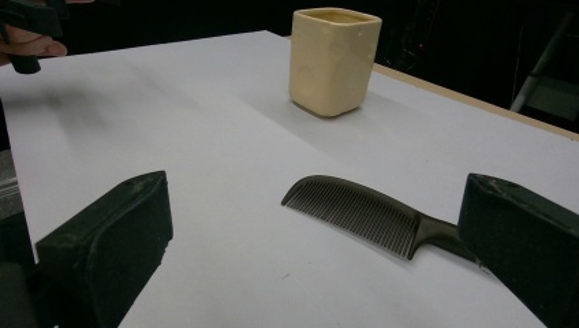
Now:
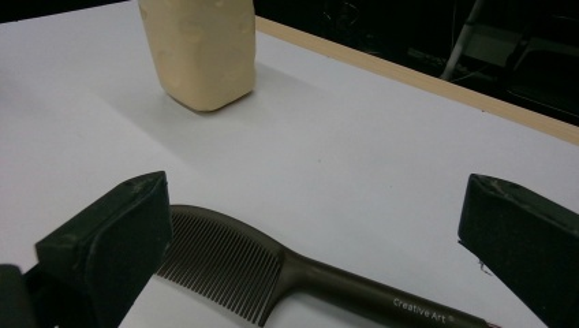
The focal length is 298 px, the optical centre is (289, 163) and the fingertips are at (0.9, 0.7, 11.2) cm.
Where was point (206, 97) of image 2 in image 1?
[331, 105]
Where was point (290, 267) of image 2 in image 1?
[425, 225]
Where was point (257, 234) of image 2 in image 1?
[394, 202]
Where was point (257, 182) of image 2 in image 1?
[380, 170]
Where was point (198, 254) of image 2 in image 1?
[350, 208]
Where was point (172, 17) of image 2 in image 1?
[325, 39]
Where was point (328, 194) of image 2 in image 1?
[440, 185]
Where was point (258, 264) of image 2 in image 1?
[398, 220]
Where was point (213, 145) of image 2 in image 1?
[338, 141]
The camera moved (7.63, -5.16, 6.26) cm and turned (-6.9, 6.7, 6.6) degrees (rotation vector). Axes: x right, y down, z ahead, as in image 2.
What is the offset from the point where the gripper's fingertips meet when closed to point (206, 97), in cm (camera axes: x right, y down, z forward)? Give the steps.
Match in image 1: (331, 105)
Lens distortion: small
With the camera's turn undone = (331, 105) rotated by (6.9, -6.7, -6.6) degrees = (288, 65)
Disparity in x = 288 - 206 = 82 px
Pixels from centre = 288 - 289 = -1 px
Depth = (focal length * move right - pixels from centre * move ahead) / disparity = (298 * 7.63 - (-1) * 6.26) / 82 = (2273.74 - (-6.26)) / 82 = 2280 / 82 = 27.8 cm
Right of the camera = (x - centre x) * depth / focal length = (206 - 289) * 27.8 / 298 = -7.7 cm
Down from the camera = (y - centre y) * depth / focal length = (97 - 163) * 27.8 / 298 = -6.2 cm
From the fingertips = (right, down, depth) - fingertips = (-7.7, -6.2, 27.8) - (0.9, 0.7, 11.2) = (-8.6, -6.9, 16.6) cm
Between the fingers? no
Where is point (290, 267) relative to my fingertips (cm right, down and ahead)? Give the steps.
Match in image 1: (425, 225)
Lens distortion: small
With the camera's turn undone = (425, 225) rotated by (6.9, -6.7, -6.6) degrees = (387, 173)
Disparity in x = 387 - 290 = 97 px
Pixels from centre = 387 - 289 = 98 px
Depth = (focal length * move right - pixels from centre * move ahead) / disparity = (298 * 7.63 - 98 * 6.26) / 97 = (2273.74 - 613.48) / 97 = 1660.26 / 97 = 17.1 cm
Right of the camera = (x - centre x) * depth / focal length = (290 - 289) * 17.1 / 298 = 0.1 cm
Down from the camera = (y - centre y) * depth / focal length = (267 - 163) * 17.1 / 298 = 6.0 cm
From the fingertips = (right, down, depth) - fingertips = (0.1, 6.0, 17.1) - (0.9, 0.7, 11.2) = (-0.8, 5.3, 5.9) cm
Between the fingers? no
